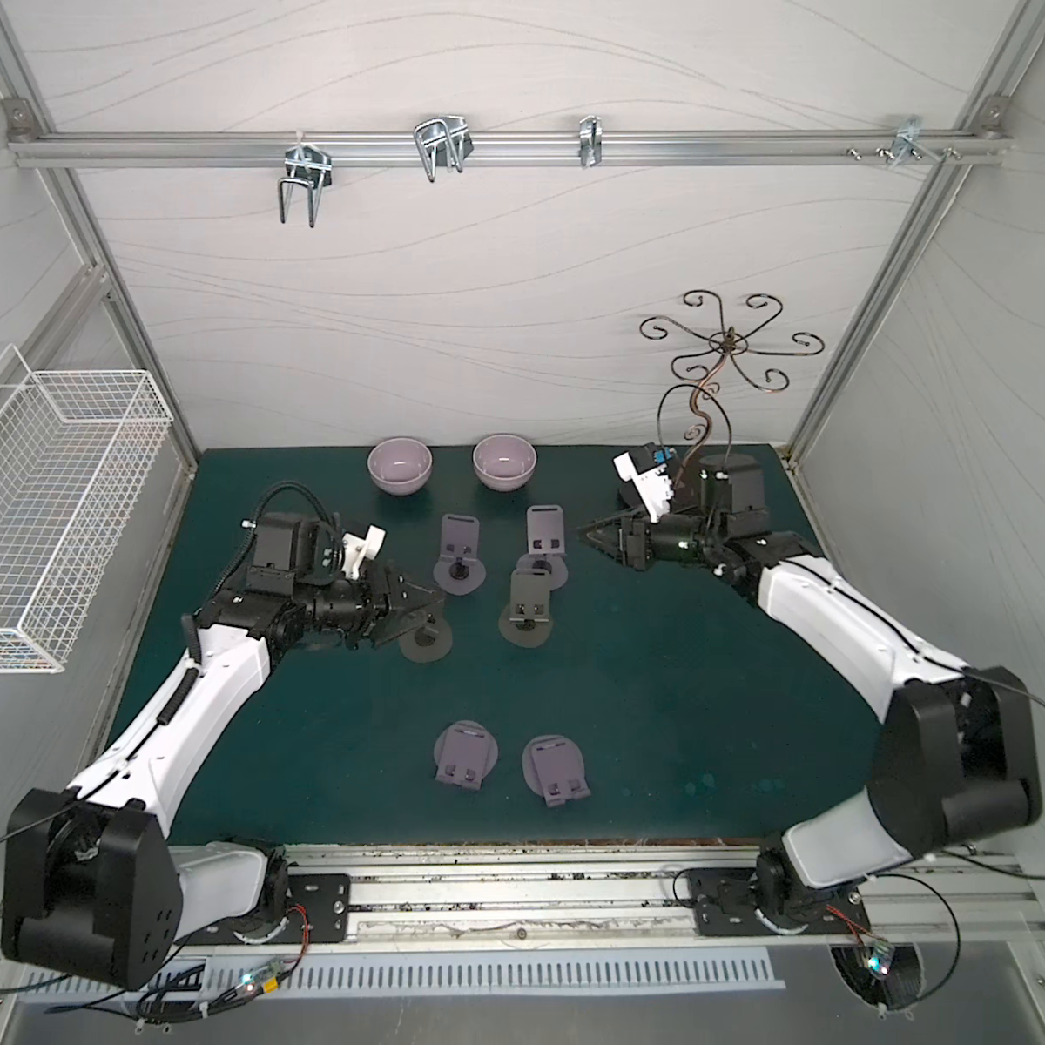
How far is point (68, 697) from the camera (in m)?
0.89
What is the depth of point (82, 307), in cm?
87.8
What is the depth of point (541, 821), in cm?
81.9
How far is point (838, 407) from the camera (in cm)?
115.2
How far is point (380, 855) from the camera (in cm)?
81.9
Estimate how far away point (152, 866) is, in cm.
41.0
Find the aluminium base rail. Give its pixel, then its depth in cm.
(410, 900), 76.4 cm
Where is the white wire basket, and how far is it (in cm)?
(4, 551), 69.7 cm
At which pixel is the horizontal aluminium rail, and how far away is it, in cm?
(18, 144), 77.9 cm
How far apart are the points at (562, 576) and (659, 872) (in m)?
0.45
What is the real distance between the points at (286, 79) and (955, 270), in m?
0.92
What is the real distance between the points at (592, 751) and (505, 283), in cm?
71.3
